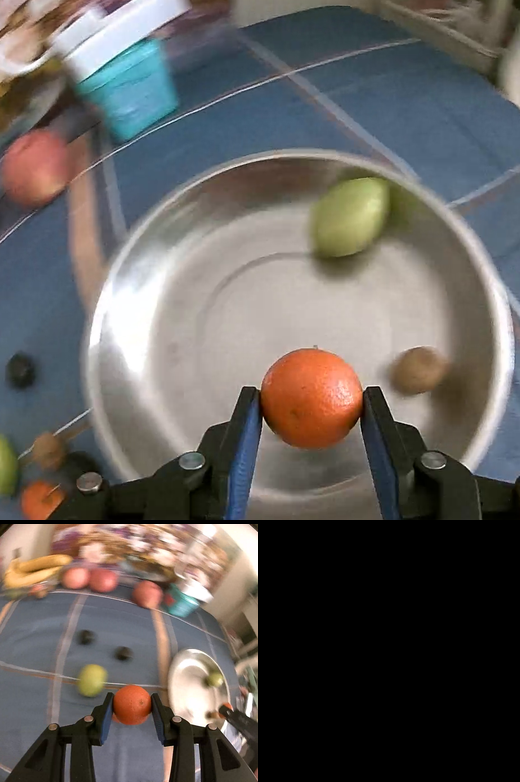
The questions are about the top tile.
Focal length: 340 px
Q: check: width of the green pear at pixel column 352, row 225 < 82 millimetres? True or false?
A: true
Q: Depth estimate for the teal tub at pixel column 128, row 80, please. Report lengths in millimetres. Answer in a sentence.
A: The teal tub at pixel column 128, row 80 appears at a camera distance of 221 millimetres.
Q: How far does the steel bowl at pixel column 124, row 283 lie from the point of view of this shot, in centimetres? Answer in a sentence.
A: The camera is separated from the steel bowl at pixel column 124, row 283 by 19.0 centimetres.
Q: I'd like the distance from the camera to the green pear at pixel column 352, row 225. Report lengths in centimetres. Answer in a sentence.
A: The green pear at pixel column 352, row 225 has a depth from the camera of 18.5 centimetres.
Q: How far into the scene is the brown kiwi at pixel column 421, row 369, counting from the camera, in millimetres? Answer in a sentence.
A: Seen from the camera, the brown kiwi at pixel column 421, row 369 lies at a depth of 165 millimetres.
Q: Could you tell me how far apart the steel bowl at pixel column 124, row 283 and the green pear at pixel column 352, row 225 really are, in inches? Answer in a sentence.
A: The direct distance between the steel bowl at pixel column 124, row 283 and the green pear at pixel column 352, row 225 works out to 5.5 inches.
